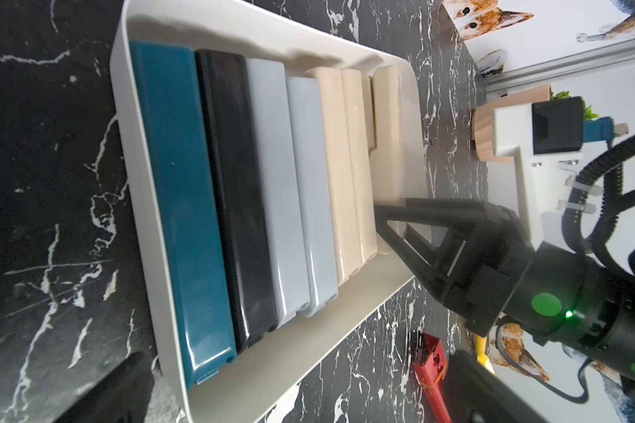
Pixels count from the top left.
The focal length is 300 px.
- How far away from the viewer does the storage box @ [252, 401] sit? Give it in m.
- 0.148 m.
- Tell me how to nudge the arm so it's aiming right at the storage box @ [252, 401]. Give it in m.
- Left: 0.024 m, down: 0.063 m.
